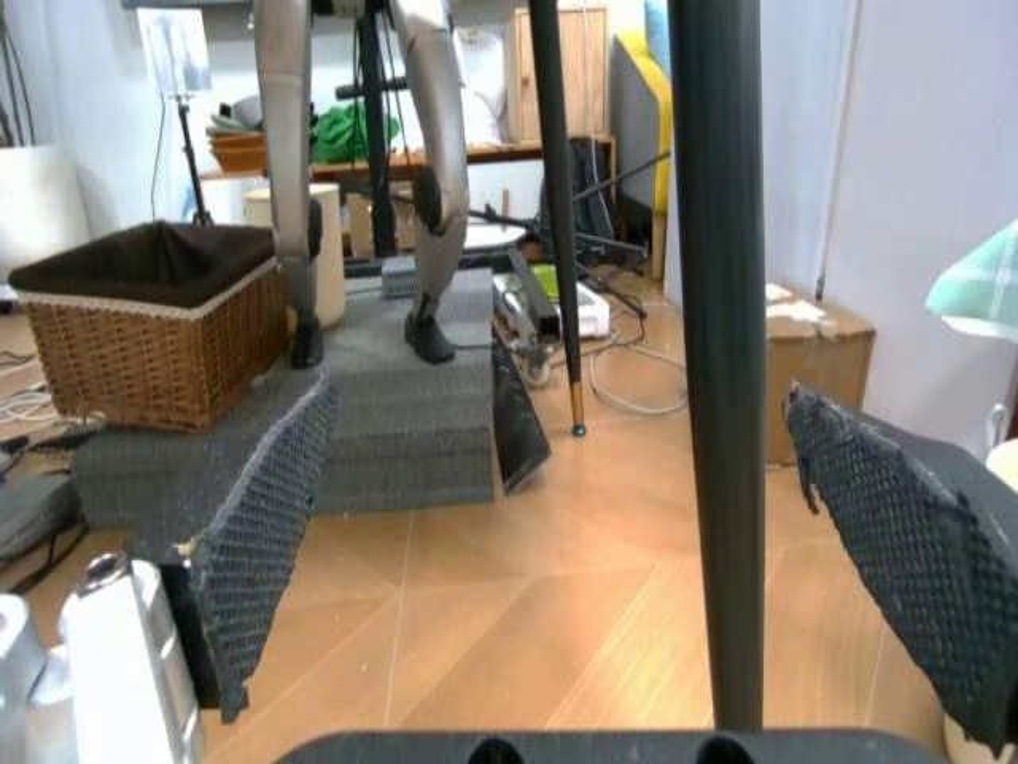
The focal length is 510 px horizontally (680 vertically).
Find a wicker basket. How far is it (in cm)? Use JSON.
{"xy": [151, 320], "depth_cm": 90.1}
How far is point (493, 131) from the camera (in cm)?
243.3
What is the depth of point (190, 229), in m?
1.24
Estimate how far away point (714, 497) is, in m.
0.33
